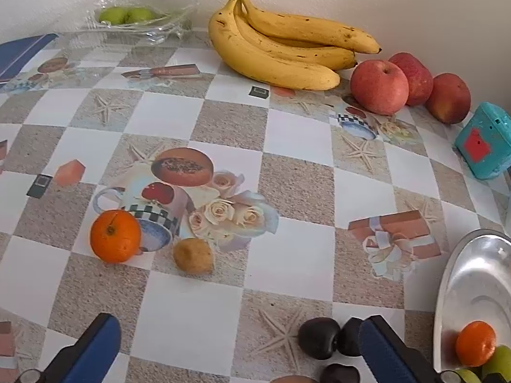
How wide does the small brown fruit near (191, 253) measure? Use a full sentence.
The width across the small brown fruit near (191, 253) works out to 2.6 centimeters.
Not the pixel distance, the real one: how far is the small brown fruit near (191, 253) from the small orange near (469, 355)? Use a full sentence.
The distance of the small brown fruit near (191, 253) from the small orange near (469, 355) is about 23.5 centimeters.
